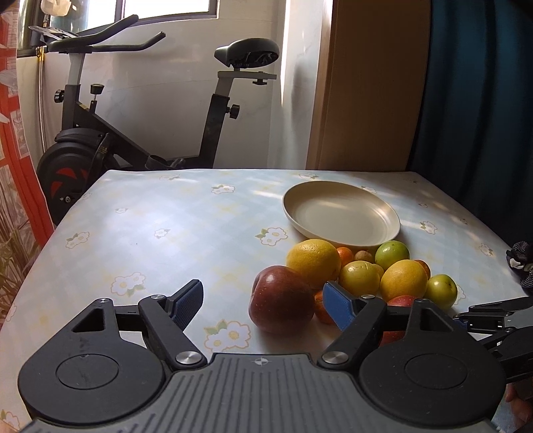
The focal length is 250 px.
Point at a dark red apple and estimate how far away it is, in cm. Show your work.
Position in the image: (282, 301)
Endpoints: (251, 294), (314, 306)
Size in pixels = √((314 - 251)² + (306 - 294)²) = 64 px
Real size ≈ 5.9 cm
Distance = focal length · real size / size in pixels = 250 · 5.9 / 64 = 23.0 cm
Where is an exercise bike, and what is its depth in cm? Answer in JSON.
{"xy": [86, 148], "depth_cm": 73.3}
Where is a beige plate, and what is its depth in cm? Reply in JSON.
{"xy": [343, 214], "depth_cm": 41.3}
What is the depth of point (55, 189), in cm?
77.9
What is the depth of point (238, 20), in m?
0.809
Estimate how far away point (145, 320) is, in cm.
8.3
